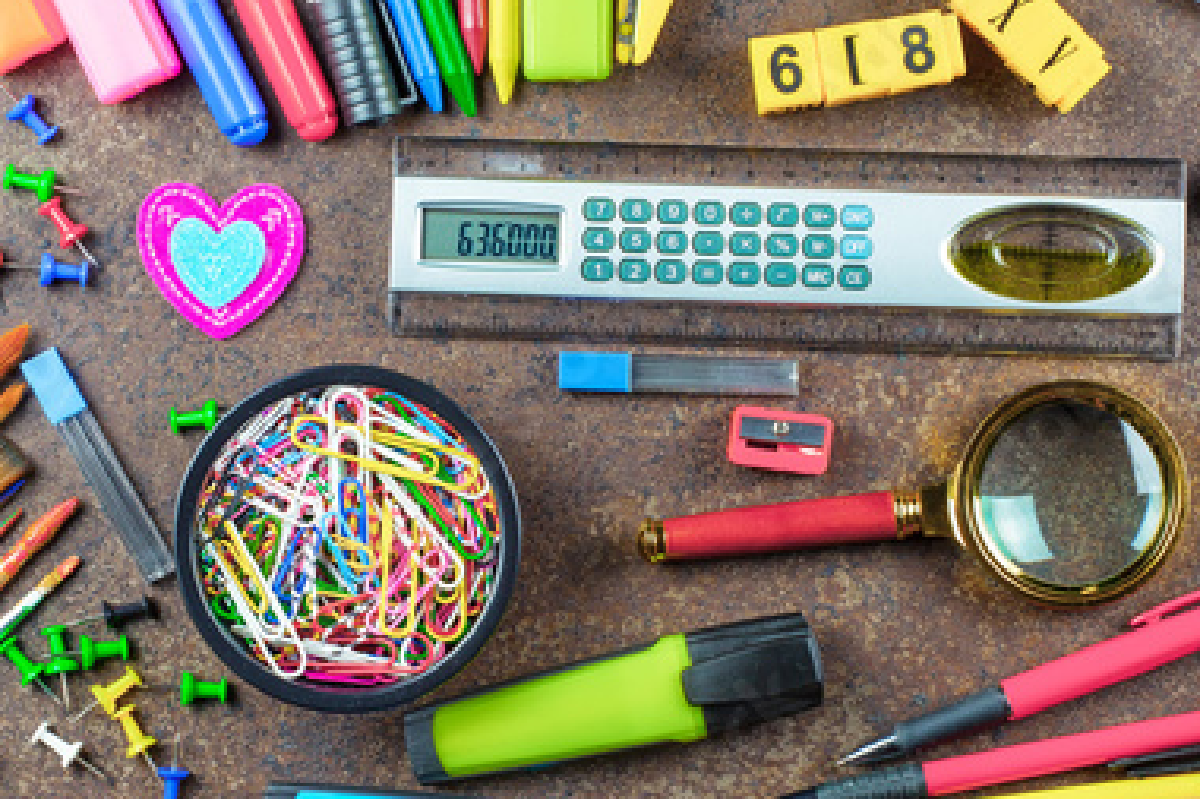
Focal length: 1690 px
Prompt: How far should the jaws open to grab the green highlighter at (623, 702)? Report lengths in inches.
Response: 1.0 inches

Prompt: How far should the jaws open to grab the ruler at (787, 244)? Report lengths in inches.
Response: 2.1 inches

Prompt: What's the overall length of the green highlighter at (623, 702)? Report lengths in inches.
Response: 4.3 inches

